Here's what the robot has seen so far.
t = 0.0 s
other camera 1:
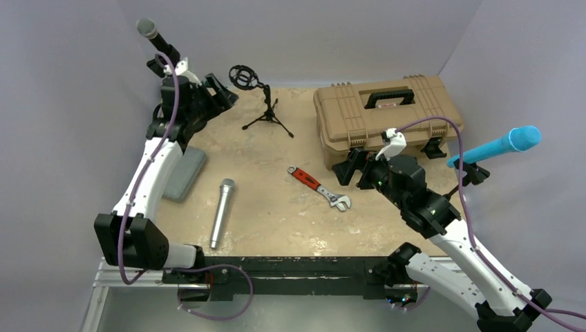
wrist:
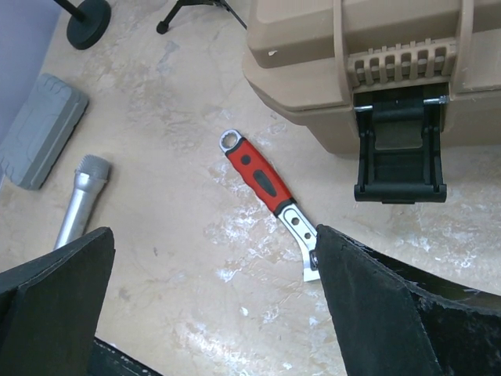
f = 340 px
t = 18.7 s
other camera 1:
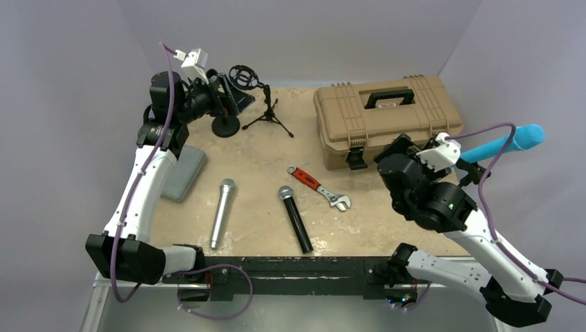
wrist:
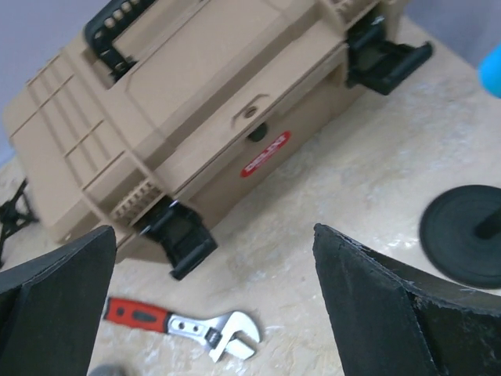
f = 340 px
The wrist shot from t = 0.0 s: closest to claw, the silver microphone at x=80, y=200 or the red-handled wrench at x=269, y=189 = the red-handled wrench
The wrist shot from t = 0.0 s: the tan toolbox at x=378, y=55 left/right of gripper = right
